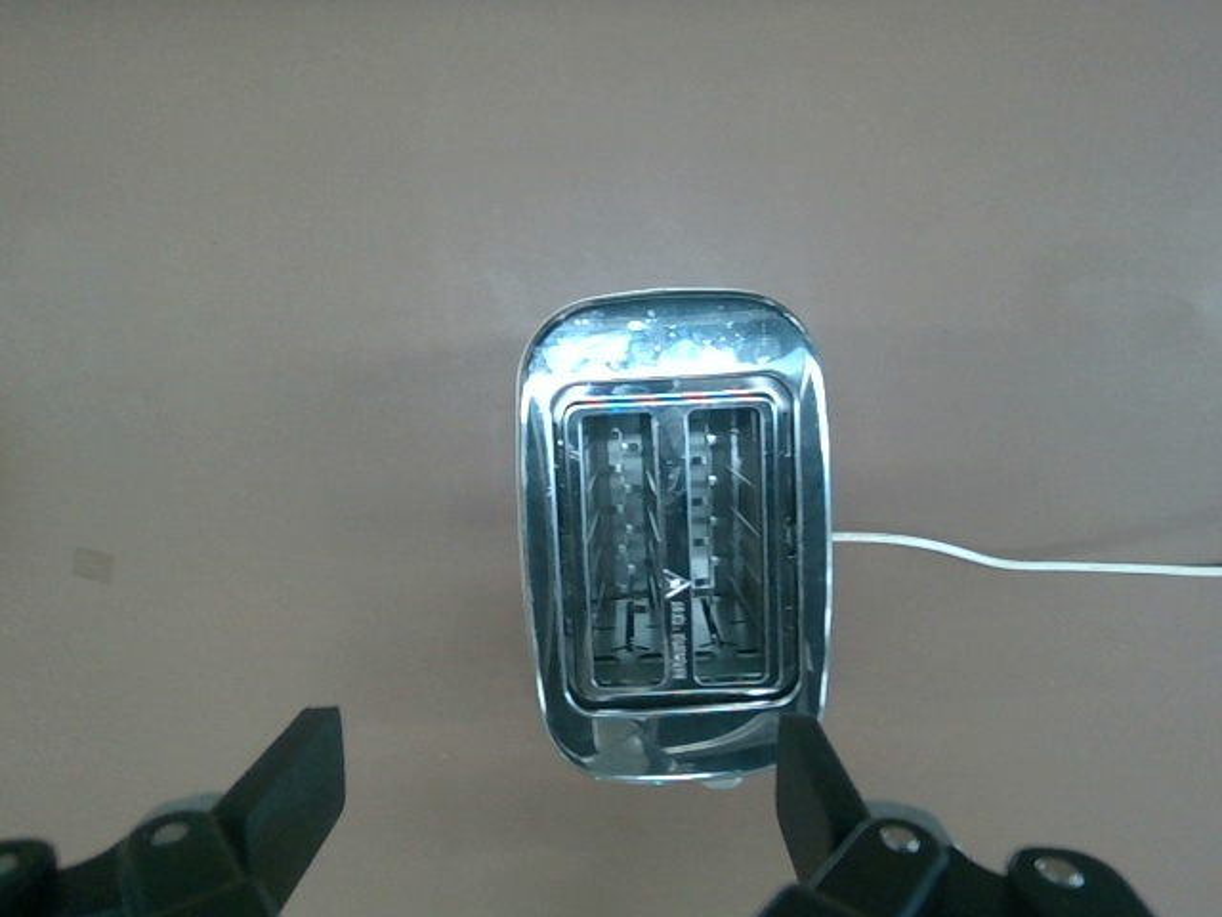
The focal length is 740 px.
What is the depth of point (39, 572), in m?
0.553
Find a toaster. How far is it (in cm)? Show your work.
Position in the image: (669, 545)
Opposite edges: (664, 291), (696, 779)
Size in the image = sqrt((696 - 664)**2 + (779 - 291)**2) = 489 px
Physical size ~ 24.6 cm
Depth = focal length * physical size / size in the image = 740 * 24.6 / 489 = 37.2 cm
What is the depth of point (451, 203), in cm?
52.8
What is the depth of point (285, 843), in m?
0.124
